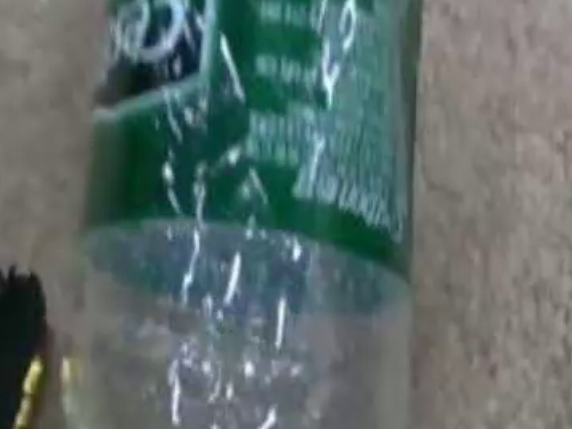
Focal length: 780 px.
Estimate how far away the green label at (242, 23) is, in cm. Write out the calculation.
Actual span: about 5.3 cm
Endpoints: (109, 8), (418, 44)
Apparent span = sqrt((418 - 109)^2 + (44 - 8)^2) = 311 px
Distance = focal length * actual span / apparent span = 780 * 5.3 / 311 = 13.3 cm
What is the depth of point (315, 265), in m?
0.122
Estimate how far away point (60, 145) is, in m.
0.173
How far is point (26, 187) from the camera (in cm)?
17.0
